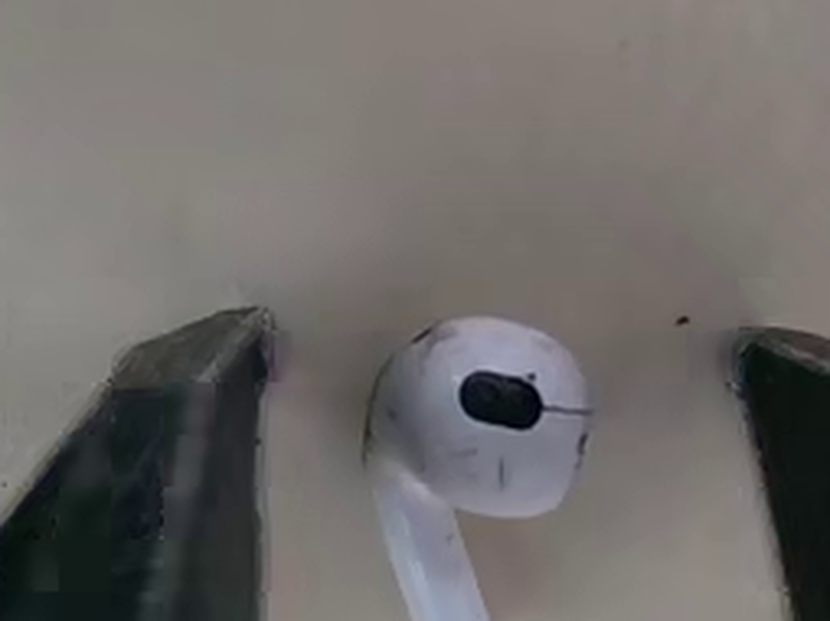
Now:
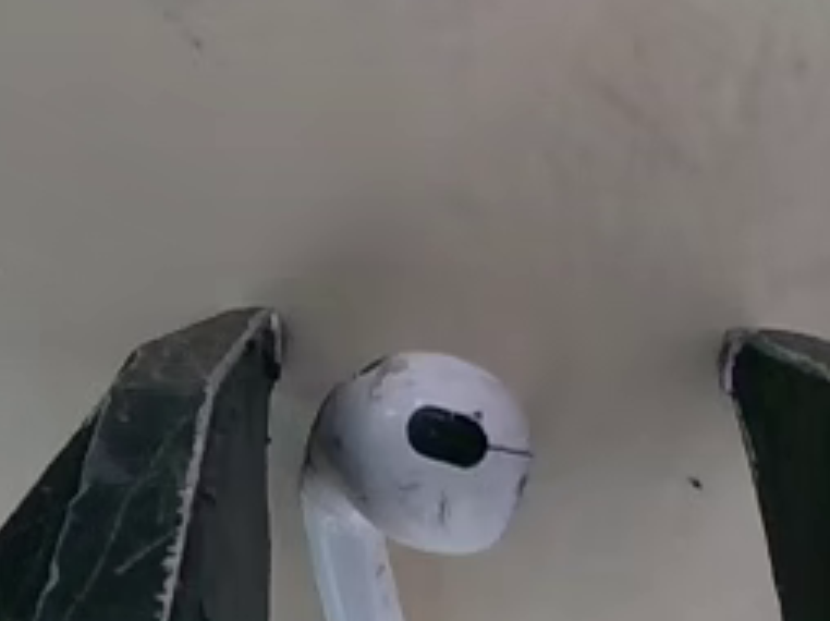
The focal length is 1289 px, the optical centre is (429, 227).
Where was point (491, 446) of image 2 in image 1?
moved
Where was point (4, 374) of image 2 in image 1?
[27, 26]
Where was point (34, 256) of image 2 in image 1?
out of view
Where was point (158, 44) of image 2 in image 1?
out of view
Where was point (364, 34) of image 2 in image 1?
out of view
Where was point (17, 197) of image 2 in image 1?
out of view
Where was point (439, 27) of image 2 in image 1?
out of view
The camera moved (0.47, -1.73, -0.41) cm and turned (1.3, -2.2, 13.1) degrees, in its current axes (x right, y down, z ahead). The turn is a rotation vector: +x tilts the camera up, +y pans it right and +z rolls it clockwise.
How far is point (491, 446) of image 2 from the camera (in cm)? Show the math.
Same point in image 1: it moved, so can't triangulate
Depth ≈ 10.2 cm
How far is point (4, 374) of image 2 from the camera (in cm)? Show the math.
Same point in image 1: (27, 26)
Lens distortion: small
With the camera's turn undone = (27, 26) rotated by (-1.3, 2.2, -13.1) degrees = (50, 147)
Parallax in y = 147 - 374 = -227 px
Pixels from centre = 147 - 227 = -80 px
Depth = (focal length · move down - pixels from centre · move ahead) / parallax = (1289 · (-1.73) - (-80) · (-0.41)) / (-227) = (-2229.97 - 32.8) / (-227) = -2262.77 / (-227) = 10.0 cm
